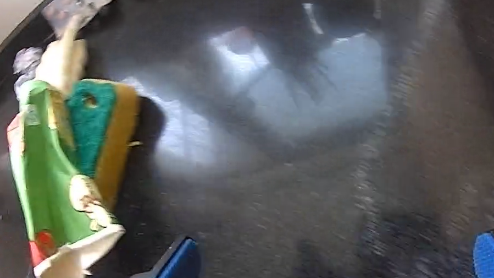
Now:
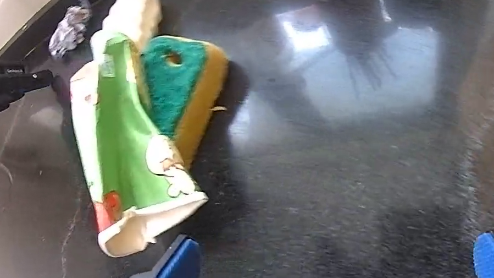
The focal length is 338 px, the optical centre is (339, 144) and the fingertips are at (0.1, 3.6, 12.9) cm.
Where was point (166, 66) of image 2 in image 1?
[85, 108]
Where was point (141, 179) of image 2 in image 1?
[68, 216]
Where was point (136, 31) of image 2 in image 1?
[60, 77]
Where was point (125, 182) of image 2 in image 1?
[56, 220]
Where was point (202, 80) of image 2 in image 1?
[114, 119]
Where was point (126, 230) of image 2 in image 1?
[61, 264]
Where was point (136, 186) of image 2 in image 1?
[66, 223]
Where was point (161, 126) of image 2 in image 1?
[83, 166]
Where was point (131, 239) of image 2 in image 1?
[69, 273]
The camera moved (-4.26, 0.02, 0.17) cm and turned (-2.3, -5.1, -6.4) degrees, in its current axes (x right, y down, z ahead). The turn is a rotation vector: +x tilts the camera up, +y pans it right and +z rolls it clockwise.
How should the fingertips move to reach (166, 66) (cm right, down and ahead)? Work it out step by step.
Match in image 1: (85, 108)
Lens distortion: too large to triangulate
Estimated depth ~ 20.1 cm
Right of the camera ~ -11.6 cm
Down from the camera ~ -5.3 cm
Offset = (right, down, depth) - fingertips = (-11.6, -5.3, 20.1) - (0.1, 3.6, 12.9) = (-11.7, -8.9, 7.2) cm
If I closed now, would that point be between the fingertips? no
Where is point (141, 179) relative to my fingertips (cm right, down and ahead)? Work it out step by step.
Match in image 1: (68, 216)
Lens distortion: too large to triangulate
Estimated depth ~ 16.8 cm
Right of the camera ~ -11.3 cm
Down from the camera ~ 2.0 cm
Offset = (right, down, depth) - fingertips = (-11.3, 2.0, 16.8) - (0.1, 3.6, 12.9) = (-11.4, -1.6, 3.9) cm
If I closed now, would that point be between the fingertips? no
